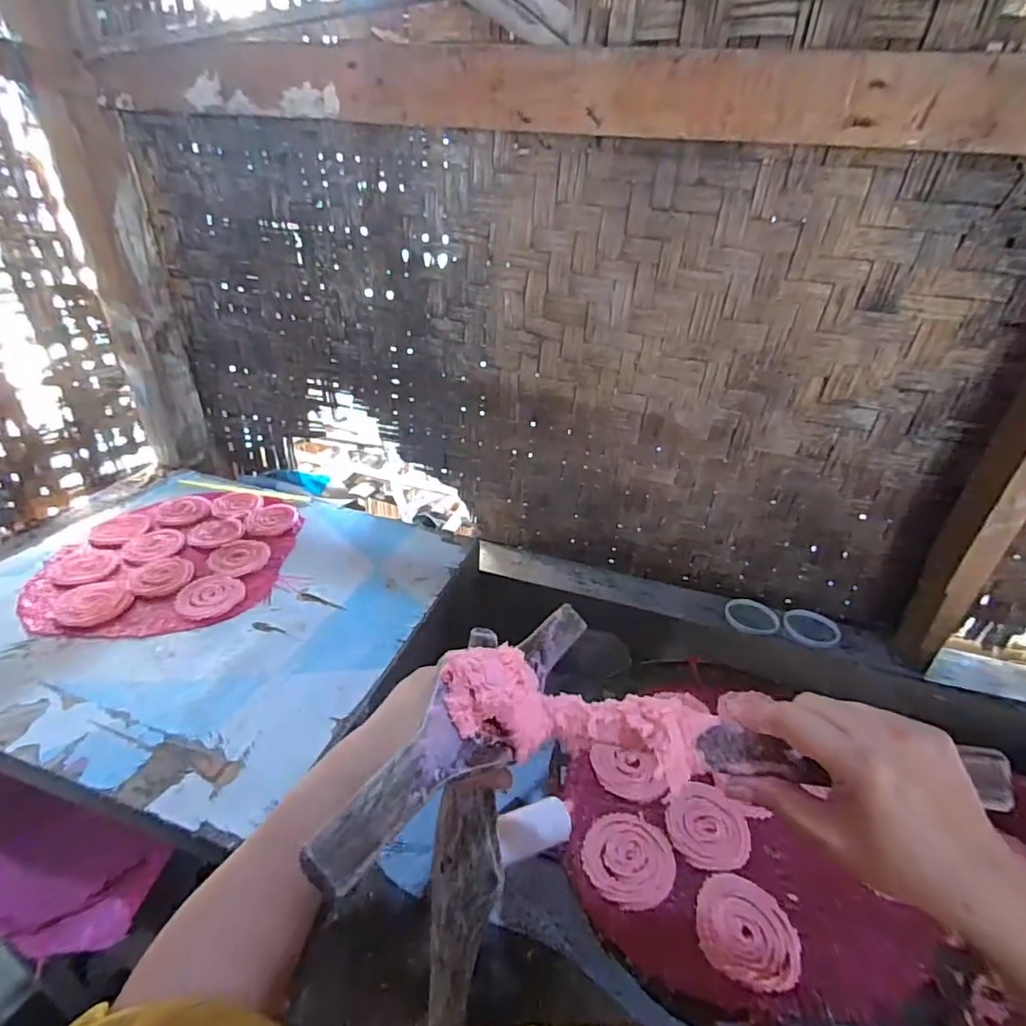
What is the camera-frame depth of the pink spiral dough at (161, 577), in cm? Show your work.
Opposite edges: (128, 585), (194, 565)
True size across the view ~ 9.4 cm
Size in the image = sqrt((194 - 128)**2 + (585 - 565)**2) = 69 px
Focal length ~ 540 px
Depth = focal length * true size / size in the image = 540 * 9.4 / 69 = 73.6 cm
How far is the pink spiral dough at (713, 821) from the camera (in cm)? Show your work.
Opposite edges: (708, 785), (708, 871)
True size across the view ~ 8.2 cm
Size in the image = 871 - 785 = 86 px
Depth = focal length * true size / size in the image = 540 * 8.2 / 86 = 51.5 cm
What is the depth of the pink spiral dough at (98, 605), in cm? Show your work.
Opposite edges: (51, 616), (134, 596)
True size across the view ~ 10.9 cm
Size in the image = sqrt((134 - 51)**2 + (616 - 596)**2) = 85 px
Depth = focal length * true size / size in the image = 540 * 10.9 / 85 = 69.2 cm
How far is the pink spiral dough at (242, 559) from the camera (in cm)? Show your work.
Opposite edges: (207, 568), (270, 547)
True size across the view ~ 9.7 cm
Size in the image = sqrt((270 - 207)**2 + (568 - 547)**2) = 66 px
Depth = focal length * true size / size in the image = 540 * 9.7 / 66 = 79.4 cm
